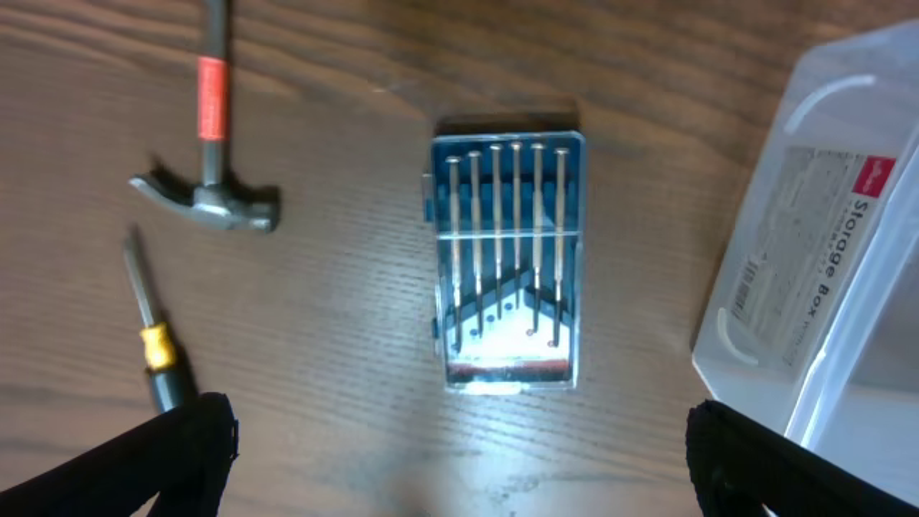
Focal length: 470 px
If this image were a map with north pointing down, which of the screwdriver @ column 174, row 389 or the hammer @ column 211, row 207 would lie further north?

the screwdriver

Gripper's leading side when heading for the hammer @ column 211, row 207, camera view: right or left?

left

Mirror this picture across its vertical midline: is the hammer @ column 211, row 207 now right or left of centre?

right

Scanning the photo from top to bottom, which of the hammer @ column 211, row 207 or the screwdriver @ column 174, row 389 would you reach first?

the hammer

